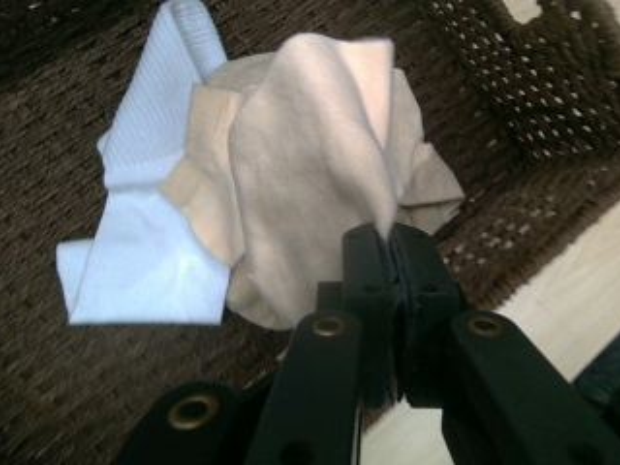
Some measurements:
distance camera to the white cloth: 25 cm
basket floor pixel: <10, 194>
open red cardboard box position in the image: no open red cardboard box visible
the beige cloth near <320, 165> observed depth: 13 cm
